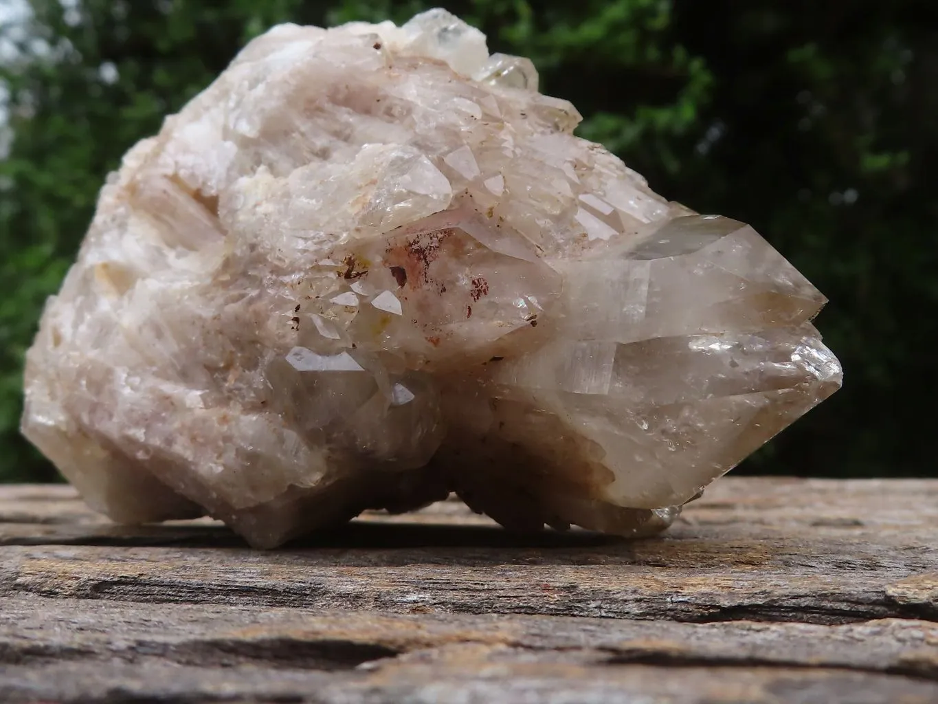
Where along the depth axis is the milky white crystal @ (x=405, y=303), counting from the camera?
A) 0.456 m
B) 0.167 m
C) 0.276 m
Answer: B
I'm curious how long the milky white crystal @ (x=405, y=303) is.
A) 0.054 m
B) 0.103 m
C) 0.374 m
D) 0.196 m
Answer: B
